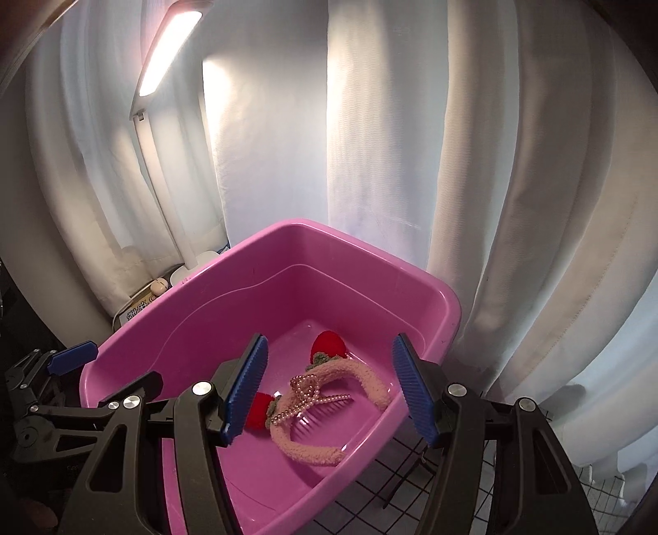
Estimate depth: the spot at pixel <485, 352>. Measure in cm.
25.3 cm or so.
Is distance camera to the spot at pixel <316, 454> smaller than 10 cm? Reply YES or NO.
NO
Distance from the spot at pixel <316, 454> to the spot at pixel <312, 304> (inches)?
It's about 9.1 in.
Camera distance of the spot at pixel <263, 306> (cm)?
The camera is 35.0 cm from the spot at pixel <263, 306>.
